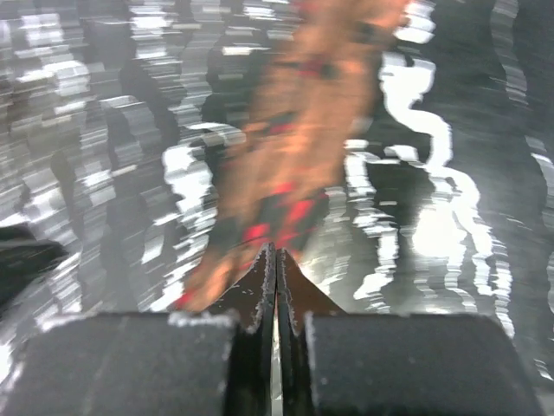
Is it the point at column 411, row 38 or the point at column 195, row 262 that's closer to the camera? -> point at column 411, row 38
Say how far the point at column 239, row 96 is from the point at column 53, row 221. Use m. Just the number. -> 0.228
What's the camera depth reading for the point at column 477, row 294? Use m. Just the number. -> 0.206
